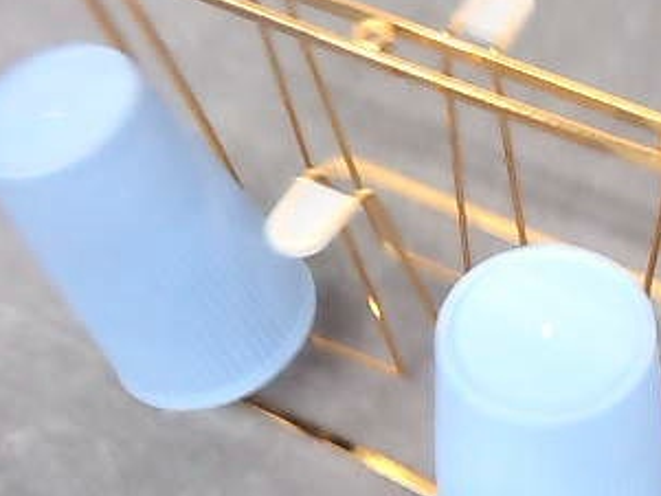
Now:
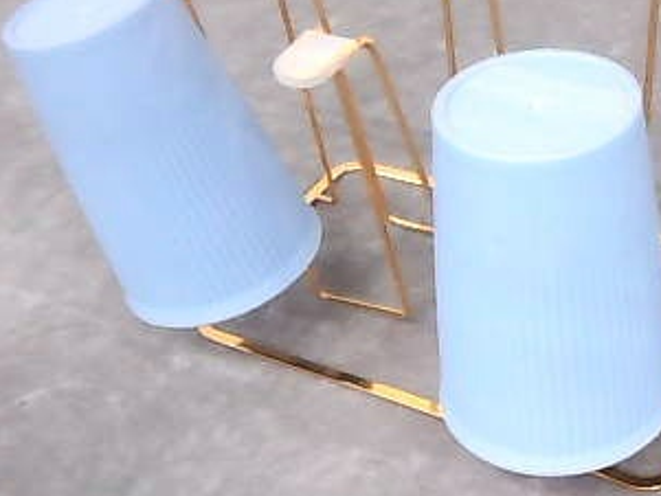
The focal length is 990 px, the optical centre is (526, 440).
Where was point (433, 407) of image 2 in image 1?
[426, 487]
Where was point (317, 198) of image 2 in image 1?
hidden
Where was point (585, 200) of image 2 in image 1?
[590, 446]
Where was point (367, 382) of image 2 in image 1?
[362, 450]
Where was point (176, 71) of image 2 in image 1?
[157, 190]
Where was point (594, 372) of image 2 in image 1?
out of view
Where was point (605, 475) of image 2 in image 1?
out of view
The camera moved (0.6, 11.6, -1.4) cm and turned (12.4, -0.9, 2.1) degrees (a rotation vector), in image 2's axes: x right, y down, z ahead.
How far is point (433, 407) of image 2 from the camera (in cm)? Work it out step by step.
Match in image 1: (426, 487)
Lens distortion: small
Without the rotation = (426, 487) rotated by (-12.4, 0.9, -2.1) degrees = (444, 711)
Disparity in y = 711 − 407 = 304 px
Pixels from centre = 711 − 440 = 271 px
Depth = (focal length × move down − pixels from centre × move ahead) ÷ disparity = (990 × 11.6 − 271 × (-1.4)) ÷ 304 = (11484 − (-379.4)) ÷ 304 = 11863.4 ÷ 304 = 39.0 cm
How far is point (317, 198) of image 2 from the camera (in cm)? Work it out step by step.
Match in image 1: hidden, so can't triangulate
Estimated depth ≈ 48.8 cm
